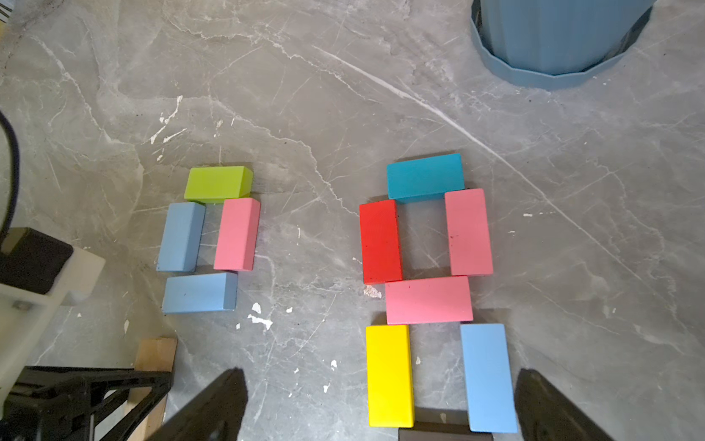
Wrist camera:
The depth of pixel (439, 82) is 26 cm.
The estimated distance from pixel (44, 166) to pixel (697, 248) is 63 cm.
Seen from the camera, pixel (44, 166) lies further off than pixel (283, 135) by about 8 cm.
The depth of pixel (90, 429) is 16 cm.
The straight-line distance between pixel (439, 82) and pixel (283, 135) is 16 cm.
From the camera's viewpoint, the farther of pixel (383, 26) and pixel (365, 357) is pixel (383, 26).
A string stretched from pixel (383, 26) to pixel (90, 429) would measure 36 cm.
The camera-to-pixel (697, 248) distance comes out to 17 cm.
